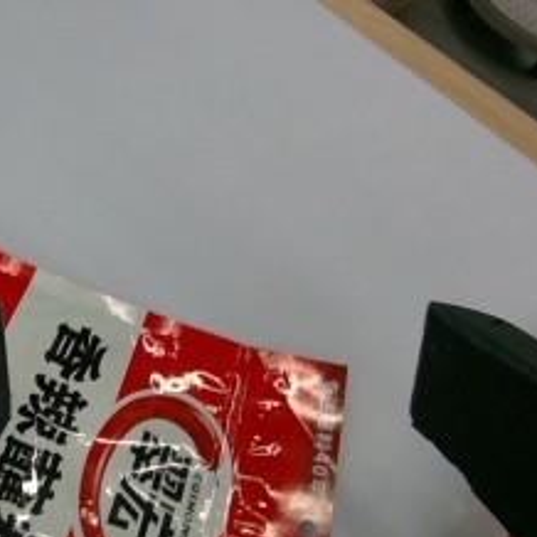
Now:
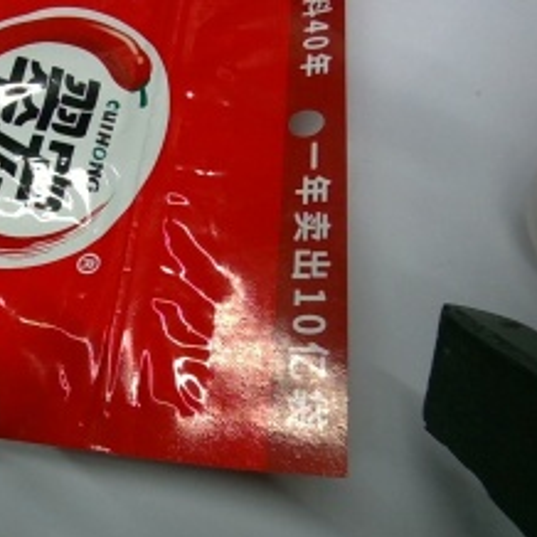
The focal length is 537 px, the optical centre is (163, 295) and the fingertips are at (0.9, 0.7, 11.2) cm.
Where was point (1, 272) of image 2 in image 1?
out of view
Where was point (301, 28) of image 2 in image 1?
[312, 456]
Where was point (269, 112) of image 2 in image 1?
[289, 514]
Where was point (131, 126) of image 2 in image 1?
[208, 500]
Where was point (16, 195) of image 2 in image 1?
out of view
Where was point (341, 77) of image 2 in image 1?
[331, 502]
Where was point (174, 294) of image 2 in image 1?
out of view
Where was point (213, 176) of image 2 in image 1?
out of view
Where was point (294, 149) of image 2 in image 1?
out of view
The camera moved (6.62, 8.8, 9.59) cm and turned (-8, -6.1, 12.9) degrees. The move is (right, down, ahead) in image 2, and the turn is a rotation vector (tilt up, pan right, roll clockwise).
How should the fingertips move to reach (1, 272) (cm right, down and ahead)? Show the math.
Same point in image 1: out of view, so can't triangulate
Depth by eye: about 12.0 cm
Right of the camera = (x - centre x) * depth / focal length = (1 - 163) * 12.0 / 537 = -3.6 cm
Down from the camera = (y - centre y) * depth / focal length = (272 - 295) * 12.0 / 537 = -0.5 cm
From the fingertips = (right, down, depth) - fingertips = (-3.6, -0.5, 12.0) - (0.9, 0.7, 11.2) = (-4.5, -1.2, 0.8) cm
Between the fingers? maybe
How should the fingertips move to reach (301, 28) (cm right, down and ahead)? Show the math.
Same point in image 1: (312, 456)
Lens distortion: small
With the camera's turn undone = (312, 456) rotated by (8, 6.1, -12.9) degrees = (395, 339)
Disparity in y = 339 - 28 = 311 px
Pixels from centre = 339 - 295 = 44 px
Depth = (focal length * move down - pixels from centre * move ahead) / disparity = (537 * 8.8 - 44 * 9.59) / 311 = (4725.6 - 421.96) / 311 = 4303.64 / 311 = 13.8 cm
Right of the camera = (x - centre x) * depth / focal length = (301 - 163) * 13.8 / 537 = 3.5 cm
Down from the camera = (y - centre y) * depth / focal length = (28 - 295) * 13.8 / 537 = -6.9 cm
From the fingertips = (right, down, depth) - fingertips = (3.5, -6.9, 13.8) - (0.9, 0.7, 11.2) = (2.6, -7.6, 2.6) cm
Between the fingers? no
